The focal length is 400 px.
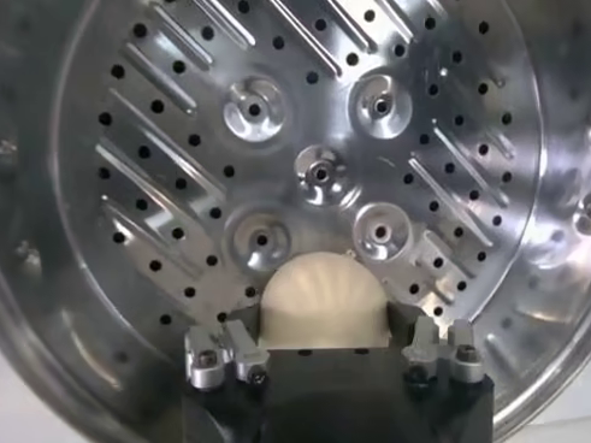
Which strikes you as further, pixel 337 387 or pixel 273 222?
pixel 273 222

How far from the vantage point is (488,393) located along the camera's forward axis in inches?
5.39

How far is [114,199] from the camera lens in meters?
0.221

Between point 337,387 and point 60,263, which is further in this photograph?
point 60,263

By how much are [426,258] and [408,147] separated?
0.072 meters

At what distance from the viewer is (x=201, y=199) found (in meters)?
0.227

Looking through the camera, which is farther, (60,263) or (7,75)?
(60,263)

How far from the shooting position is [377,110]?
23.1 cm

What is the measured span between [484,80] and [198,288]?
21.3 centimetres

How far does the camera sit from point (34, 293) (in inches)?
7.03

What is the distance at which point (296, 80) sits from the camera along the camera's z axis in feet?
0.723

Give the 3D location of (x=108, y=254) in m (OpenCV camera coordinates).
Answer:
(-0.104, 0.019, 0.226)

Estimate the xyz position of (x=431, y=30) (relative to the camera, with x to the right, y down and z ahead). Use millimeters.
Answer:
(78, -110, 225)

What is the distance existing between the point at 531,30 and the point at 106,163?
25.3cm

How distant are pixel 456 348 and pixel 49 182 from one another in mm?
207

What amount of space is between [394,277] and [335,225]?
5.3 centimetres

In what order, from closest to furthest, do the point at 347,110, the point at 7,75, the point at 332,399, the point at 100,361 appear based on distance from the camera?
1. the point at 332,399
2. the point at 7,75
3. the point at 100,361
4. the point at 347,110

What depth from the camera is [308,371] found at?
0.152 m

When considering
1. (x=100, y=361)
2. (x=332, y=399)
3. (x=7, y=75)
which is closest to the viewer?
(x=332, y=399)

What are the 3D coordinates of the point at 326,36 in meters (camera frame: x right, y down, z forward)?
(0.017, -0.101, 0.218)

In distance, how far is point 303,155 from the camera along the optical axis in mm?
230

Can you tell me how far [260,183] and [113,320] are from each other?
0.114 meters

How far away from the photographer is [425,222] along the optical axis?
24.9cm
